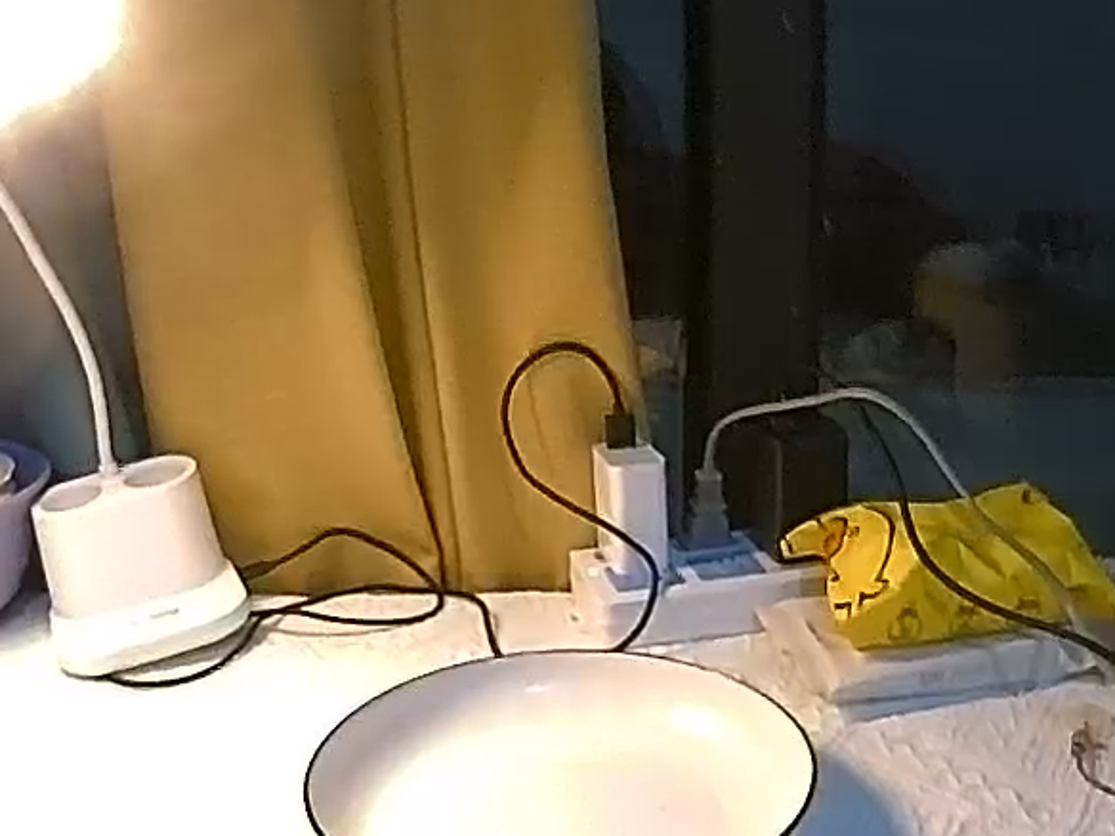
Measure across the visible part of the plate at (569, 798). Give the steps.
Actual size ≈ 17.6 cm
Edges: (309, 818), (814, 783)
Size in pixels = √((814 - 309)² + (818 - 783)²) = 506 px
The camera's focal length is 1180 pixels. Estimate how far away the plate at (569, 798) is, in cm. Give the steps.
Distance from the camera = focal length · actual size / size in pixels = 1180 · 17.6 / 506 = 41.0 cm
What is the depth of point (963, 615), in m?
0.49
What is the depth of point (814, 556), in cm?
58.8
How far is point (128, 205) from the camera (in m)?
0.55
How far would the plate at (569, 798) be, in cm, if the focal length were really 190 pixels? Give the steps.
Distance from the camera = focal length · actual size / size in pixels = 190 · 17.6 / 506 = 6.6 cm
